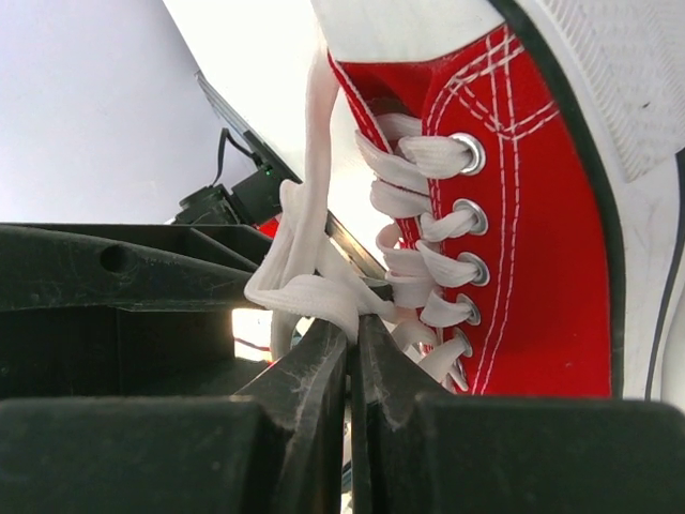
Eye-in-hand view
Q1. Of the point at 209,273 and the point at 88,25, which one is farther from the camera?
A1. The farther one is the point at 88,25.

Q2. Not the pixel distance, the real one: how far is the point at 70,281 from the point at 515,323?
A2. Estimated: 12.5 cm.

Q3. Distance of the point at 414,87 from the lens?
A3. I'd say 10.6 cm.

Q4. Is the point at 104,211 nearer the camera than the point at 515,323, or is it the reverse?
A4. the point at 515,323

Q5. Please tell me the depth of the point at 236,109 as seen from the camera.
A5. 65.5 cm or so.

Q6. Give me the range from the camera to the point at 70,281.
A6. Close to 12.8 cm.

